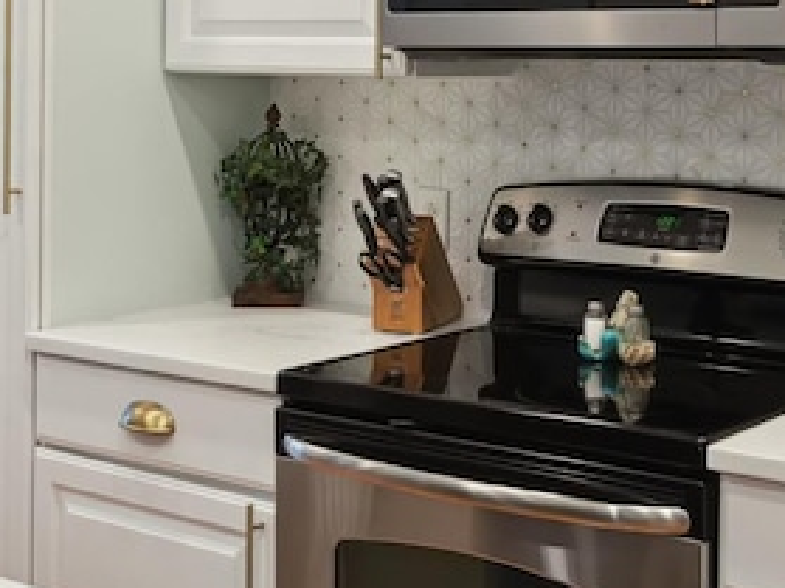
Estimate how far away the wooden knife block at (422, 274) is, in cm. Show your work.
Opposite edges: (417, 215), (417, 335)
True span ~ 19.9 cm
Span in the image = 335 - 215 = 120 px
Focal length ~ 1640 px
Distance = focal length * true span / span in the image = 1640 * 19.9 / 120 = 272.0 cm
